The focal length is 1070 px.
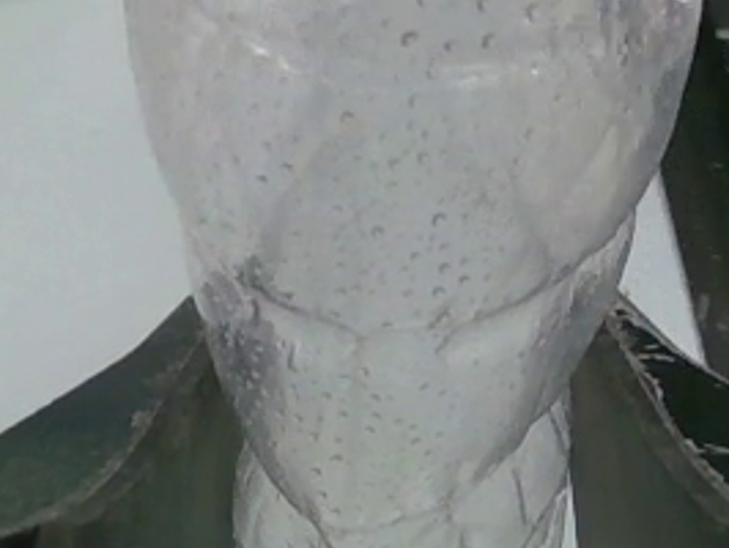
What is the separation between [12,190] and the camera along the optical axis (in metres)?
0.43

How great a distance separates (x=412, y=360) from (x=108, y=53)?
0.38m

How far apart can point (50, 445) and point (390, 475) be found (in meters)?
0.04

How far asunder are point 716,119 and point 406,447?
0.28 m

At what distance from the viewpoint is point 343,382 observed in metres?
0.11

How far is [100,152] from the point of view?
0.42 meters

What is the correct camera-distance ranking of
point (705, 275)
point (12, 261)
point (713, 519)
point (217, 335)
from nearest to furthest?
point (713, 519) → point (217, 335) → point (705, 275) → point (12, 261)

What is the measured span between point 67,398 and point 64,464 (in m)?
0.02

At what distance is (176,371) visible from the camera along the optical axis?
4.26 inches

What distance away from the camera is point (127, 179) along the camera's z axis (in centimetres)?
41.4

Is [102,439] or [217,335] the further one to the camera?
[217,335]

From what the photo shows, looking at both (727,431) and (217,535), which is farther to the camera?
(217,535)

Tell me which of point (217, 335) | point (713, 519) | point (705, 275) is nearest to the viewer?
point (713, 519)

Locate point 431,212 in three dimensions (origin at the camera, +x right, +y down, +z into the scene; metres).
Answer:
(0.006, -0.006, 0.094)

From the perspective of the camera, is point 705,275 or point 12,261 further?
point 12,261

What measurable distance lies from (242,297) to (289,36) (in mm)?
29

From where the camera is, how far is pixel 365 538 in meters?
0.12

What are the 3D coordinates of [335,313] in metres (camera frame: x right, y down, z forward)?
(-0.003, 0.004, 0.102)

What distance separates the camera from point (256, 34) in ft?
0.29

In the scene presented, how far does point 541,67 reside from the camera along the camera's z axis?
89 millimetres

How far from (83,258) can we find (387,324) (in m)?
0.32

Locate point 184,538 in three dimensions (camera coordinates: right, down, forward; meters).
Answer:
(-0.016, 0.024, 0.103)

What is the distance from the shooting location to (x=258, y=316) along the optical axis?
0.347 feet
